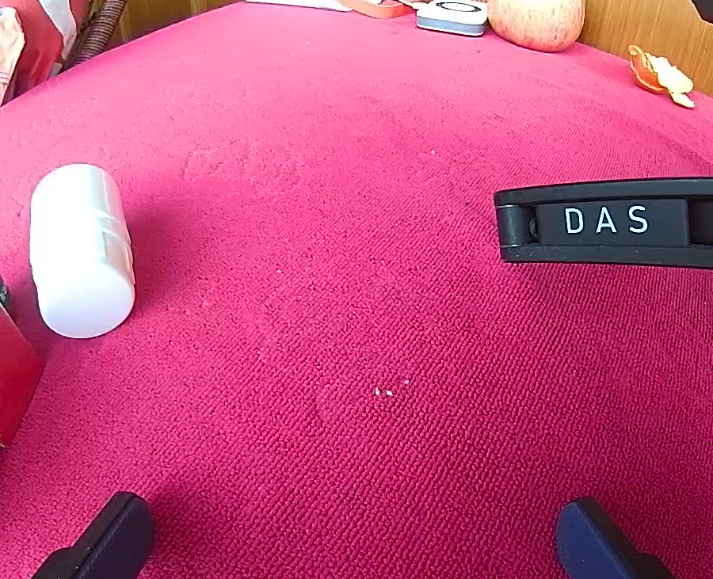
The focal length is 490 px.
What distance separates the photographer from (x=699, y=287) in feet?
0.549

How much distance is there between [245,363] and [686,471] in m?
0.136

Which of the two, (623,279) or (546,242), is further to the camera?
(623,279)

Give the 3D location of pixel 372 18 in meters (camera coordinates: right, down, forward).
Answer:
(0.015, -0.258, 0.410)

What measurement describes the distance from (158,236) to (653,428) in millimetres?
187

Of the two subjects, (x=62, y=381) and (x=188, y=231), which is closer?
(x=62, y=381)

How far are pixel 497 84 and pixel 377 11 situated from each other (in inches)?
7.12

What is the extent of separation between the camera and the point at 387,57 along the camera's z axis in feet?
1.064

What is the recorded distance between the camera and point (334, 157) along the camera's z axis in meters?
0.220

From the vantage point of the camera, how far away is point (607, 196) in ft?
0.341

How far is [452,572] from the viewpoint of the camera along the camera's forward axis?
97 millimetres

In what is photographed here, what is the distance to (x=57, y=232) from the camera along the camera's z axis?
13.3cm

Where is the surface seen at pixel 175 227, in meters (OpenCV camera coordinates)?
(-0.072, -0.026, 0.185)

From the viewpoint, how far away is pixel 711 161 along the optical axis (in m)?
0.243

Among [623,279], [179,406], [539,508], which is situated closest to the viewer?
[539,508]

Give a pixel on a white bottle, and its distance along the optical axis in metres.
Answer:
(80, 248), 0.130 metres

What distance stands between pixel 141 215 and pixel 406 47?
0.249 m

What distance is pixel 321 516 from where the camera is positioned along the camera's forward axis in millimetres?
107
